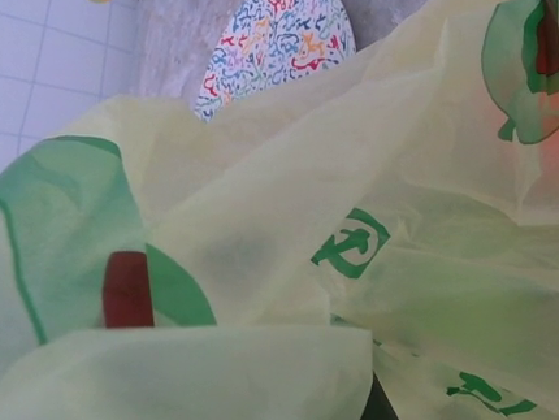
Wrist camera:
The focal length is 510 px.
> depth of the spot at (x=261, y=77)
About 422 mm.
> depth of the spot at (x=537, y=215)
About 188 mm.
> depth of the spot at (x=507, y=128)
About 193 mm.
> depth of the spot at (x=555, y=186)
About 187 mm.
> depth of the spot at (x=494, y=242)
About 192 mm.
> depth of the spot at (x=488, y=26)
About 186 mm.
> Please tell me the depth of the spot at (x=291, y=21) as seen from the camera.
About 392 mm.
